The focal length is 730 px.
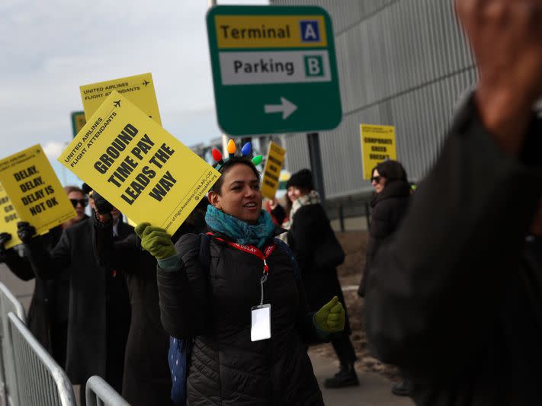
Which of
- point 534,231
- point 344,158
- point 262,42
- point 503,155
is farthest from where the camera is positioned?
point 344,158

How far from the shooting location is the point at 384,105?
2490cm

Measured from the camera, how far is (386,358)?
108 centimetres

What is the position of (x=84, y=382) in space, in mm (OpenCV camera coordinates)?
(-1268, 1217, 4963)

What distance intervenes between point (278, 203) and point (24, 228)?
487cm

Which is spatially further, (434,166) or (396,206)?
(396,206)

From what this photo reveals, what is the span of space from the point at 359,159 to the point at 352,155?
0.73 m

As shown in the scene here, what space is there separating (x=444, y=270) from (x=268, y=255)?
2.27 m

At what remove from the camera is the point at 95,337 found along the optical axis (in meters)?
4.93

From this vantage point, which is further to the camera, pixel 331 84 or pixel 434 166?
pixel 331 84

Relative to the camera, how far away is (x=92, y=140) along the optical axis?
10.3ft

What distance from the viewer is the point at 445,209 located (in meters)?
0.95

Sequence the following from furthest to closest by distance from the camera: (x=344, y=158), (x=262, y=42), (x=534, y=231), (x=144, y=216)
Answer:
(x=344, y=158) > (x=262, y=42) > (x=144, y=216) > (x=534, y=231)

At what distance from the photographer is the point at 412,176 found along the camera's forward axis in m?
23.3

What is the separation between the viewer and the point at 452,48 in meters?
21.3

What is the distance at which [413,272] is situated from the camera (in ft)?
3.25

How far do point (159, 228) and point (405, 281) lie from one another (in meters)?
2.09

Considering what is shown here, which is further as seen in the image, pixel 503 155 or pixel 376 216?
pixel 376 216

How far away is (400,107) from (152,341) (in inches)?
818

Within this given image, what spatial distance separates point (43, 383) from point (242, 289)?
1157 millimetres

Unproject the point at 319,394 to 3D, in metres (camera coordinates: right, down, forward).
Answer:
(0.21, 0.83, 3.17)

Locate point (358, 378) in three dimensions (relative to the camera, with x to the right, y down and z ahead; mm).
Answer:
(831, 1662, 6914)

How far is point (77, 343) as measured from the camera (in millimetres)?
4952
